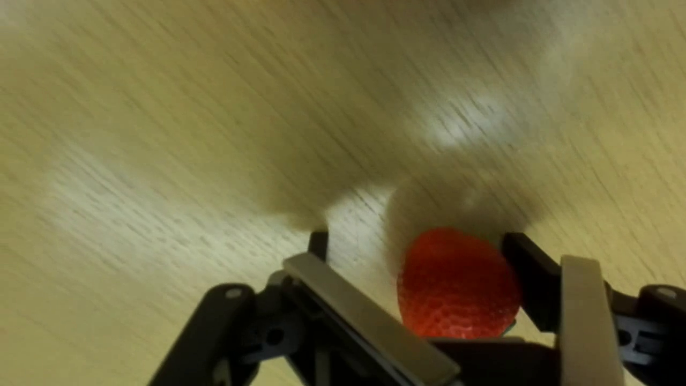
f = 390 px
lens-to-red strawberry located at 458,283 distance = 13.6 cm.
the desk located at 160,133 range from camera = 14.3 cm.
3D dist the desk located at 160,133 to point 119,156 = 1.9 cm.
depth reading for the pale strip located at 369,316 = 9.1 cm.
distance from camera to point 209,27 = 13.0 cm.
the pale strip located at 369,316 to the red strawberry located at 458,283 straight line = 5.6 cm.
lens-to-point 119,156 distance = 14.6 cm.
